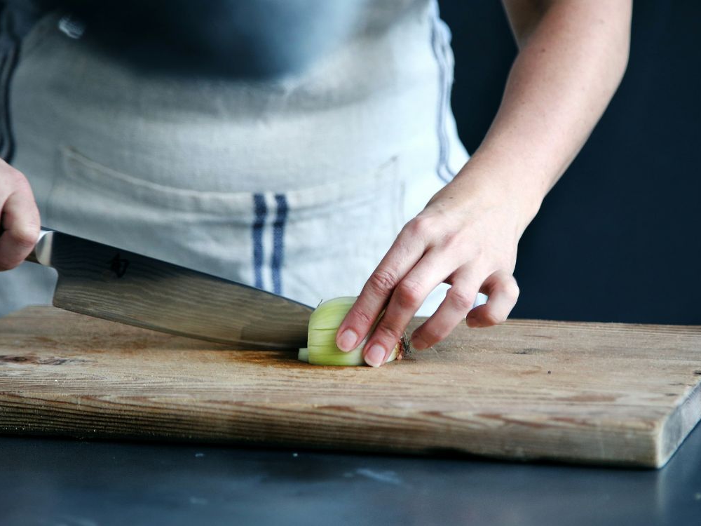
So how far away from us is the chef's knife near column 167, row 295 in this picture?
About 107.6 cm
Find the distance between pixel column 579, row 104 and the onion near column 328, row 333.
About 29.1 cm
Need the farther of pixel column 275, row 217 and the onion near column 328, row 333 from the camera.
Pixel column 275, row 217
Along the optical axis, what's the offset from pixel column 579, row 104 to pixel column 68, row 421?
About -22.4 cm
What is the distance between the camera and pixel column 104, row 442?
About 91.8 cm
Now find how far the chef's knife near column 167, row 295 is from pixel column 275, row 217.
About 17.0 cm
